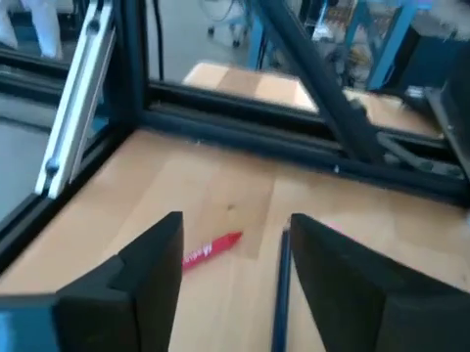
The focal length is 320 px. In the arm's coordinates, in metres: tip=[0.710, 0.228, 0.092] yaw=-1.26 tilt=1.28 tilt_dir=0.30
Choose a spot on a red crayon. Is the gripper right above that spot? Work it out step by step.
Red crayon: at (226, 241)
Where the gripper would land: (221, 344)
Offset right in the image ~ 0.004 m
Offset up in the image ~ 0.065 m
Image right, in the arm's axes = (cos(yaw), sin(yaw)) = (cos(-1.26), sin(-1.26)) = (0.306, -0.952)
Image up, in the arm's axes = (-sin(yaw), cos(yaw)) = (0.952, 0.306)
Move = offset right * image right + offset up * image up = 0.004 * (0.306, -0.952) + 0.065 * (0.952, 0.306) = (0.063, 0.016) m
Target = tip + move = (0.710, 0.228) + (0.063, 0.016) = (0.773, 0.244) m
Length of the move = sqrt(0.063**2 + 0.016**2) = 0.065 m
Lined up (within 0.02 m)? 0.065 >= 0.02, so no
